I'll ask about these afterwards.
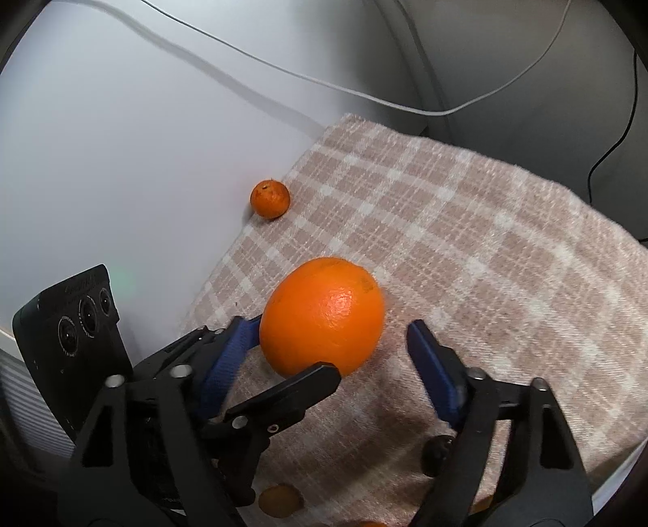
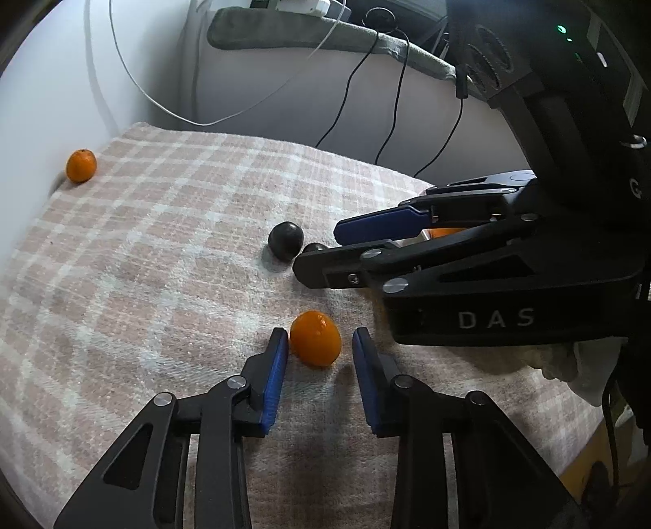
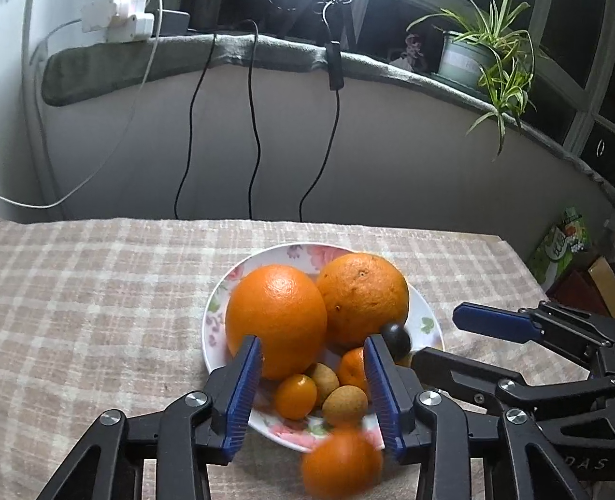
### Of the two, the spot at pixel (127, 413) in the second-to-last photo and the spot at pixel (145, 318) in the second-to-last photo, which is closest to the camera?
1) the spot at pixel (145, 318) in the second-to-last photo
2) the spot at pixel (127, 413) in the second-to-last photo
2) the spot at pixel (127, 413) in the second-to-last photo

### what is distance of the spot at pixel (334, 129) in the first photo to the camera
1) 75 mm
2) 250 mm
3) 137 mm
2) 250 mm

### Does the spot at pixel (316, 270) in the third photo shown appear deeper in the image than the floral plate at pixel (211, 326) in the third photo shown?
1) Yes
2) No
1) Yes

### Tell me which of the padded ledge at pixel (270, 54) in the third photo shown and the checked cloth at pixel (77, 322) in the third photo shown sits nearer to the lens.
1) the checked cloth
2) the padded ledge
1) the checked cloth

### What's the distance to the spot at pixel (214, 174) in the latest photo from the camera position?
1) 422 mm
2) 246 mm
1) 422 mm

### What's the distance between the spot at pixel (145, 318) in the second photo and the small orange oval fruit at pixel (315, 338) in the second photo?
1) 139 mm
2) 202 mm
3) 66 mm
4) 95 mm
4) 95 mm

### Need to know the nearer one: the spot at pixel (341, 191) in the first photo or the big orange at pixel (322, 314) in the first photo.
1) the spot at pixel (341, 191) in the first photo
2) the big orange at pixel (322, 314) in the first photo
2) the big orange at pixel (322, 314) in the first photo

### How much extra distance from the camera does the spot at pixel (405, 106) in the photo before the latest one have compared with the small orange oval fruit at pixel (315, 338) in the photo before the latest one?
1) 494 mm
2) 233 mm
2) 233 mm

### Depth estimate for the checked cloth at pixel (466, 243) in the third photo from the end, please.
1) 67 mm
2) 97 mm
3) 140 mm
3) 140 mm

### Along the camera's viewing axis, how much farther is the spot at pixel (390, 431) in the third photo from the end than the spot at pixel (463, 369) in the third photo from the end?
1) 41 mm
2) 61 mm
1) 41 mm

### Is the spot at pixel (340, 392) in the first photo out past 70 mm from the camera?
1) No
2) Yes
2) Yes

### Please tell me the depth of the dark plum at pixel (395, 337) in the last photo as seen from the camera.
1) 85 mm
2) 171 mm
2) 171 mm

